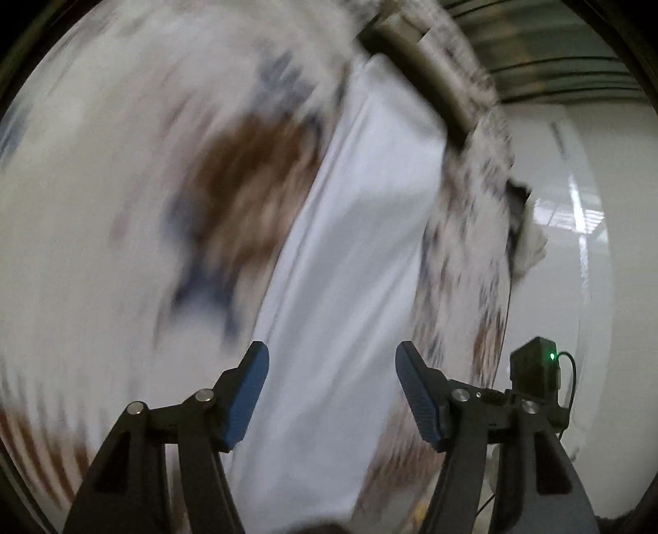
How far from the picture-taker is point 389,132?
290 millimetres

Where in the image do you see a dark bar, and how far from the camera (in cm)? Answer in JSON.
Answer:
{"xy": [420, 74], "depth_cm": 29.4}

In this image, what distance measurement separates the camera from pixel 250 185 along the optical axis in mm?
178

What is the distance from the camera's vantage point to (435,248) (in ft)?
1.164

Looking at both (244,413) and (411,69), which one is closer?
(244,413)

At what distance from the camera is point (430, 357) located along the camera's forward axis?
0.353m

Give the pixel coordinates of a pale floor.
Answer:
[596, 267]

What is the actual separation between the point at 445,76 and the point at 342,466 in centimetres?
59.3

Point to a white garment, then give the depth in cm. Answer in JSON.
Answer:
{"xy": [350, 255], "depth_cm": 24.0}

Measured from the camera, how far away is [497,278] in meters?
0.599

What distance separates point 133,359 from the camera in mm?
127

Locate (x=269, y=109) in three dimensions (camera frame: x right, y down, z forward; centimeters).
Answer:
(-5.2, -14.9, 18.3)

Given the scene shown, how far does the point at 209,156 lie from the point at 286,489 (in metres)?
0.318

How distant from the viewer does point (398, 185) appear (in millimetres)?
292

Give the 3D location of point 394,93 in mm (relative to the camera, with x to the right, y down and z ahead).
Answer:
(102, -285, 304)

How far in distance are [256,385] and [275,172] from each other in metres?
0.164

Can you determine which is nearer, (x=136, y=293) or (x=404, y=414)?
(x=136, y=293)

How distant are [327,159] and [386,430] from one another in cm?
34.0

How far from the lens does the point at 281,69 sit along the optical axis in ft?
0.611

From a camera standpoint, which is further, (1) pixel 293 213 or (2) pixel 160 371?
(1) pixel 293 213
